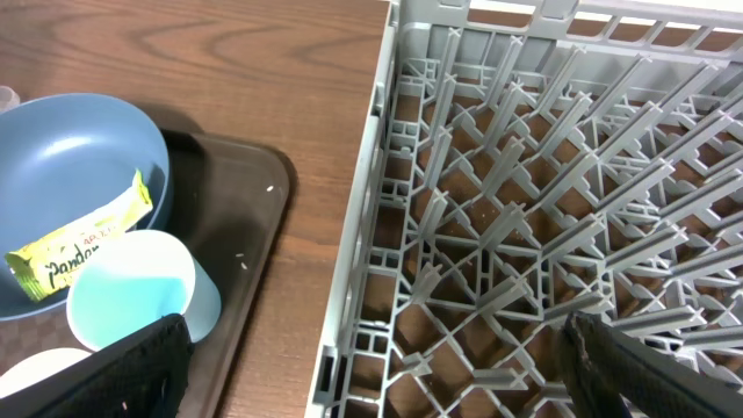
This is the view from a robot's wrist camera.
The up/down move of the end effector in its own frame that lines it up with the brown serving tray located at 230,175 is 5 cm down.
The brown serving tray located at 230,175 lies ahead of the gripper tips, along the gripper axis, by 27 cm.
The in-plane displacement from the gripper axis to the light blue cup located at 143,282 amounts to 16 cm to the left and 9 cm down.
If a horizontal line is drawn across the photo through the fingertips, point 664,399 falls below it.
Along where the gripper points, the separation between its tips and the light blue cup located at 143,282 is 15 cm.
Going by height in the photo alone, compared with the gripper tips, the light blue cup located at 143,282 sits higher.
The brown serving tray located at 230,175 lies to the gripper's left.
